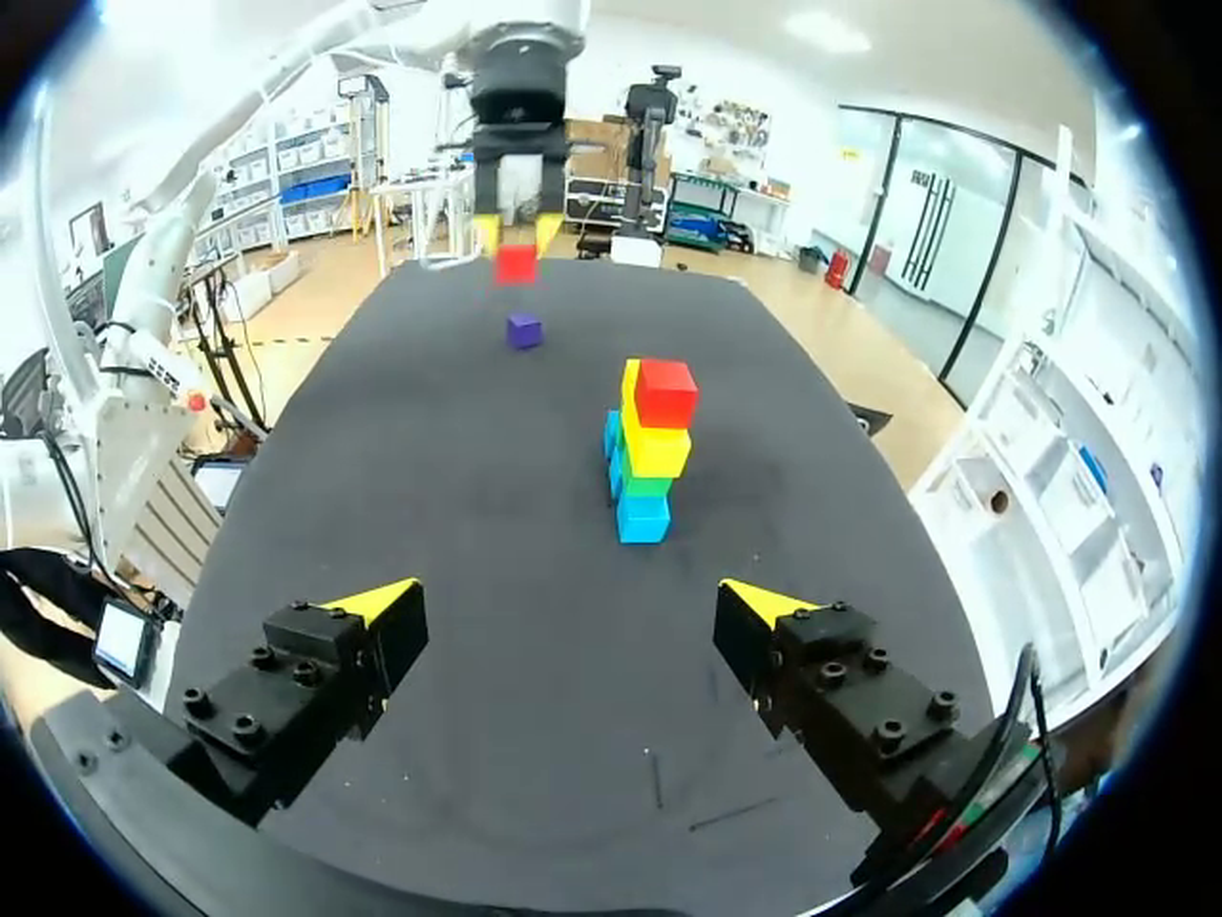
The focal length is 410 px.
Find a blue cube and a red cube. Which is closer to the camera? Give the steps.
Blue cube: at (642, 516), depth ≈ 26.9 cm
Red cube: at (669, 392), depth ≈ 22.5 cm
Depths: 22.5 < 26.9
Closer to the camera: red cube
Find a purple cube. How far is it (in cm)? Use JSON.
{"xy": [524, 329], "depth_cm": 44.4}
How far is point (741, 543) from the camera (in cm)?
29.2
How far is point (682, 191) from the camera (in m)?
3.516
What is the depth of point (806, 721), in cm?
5.1
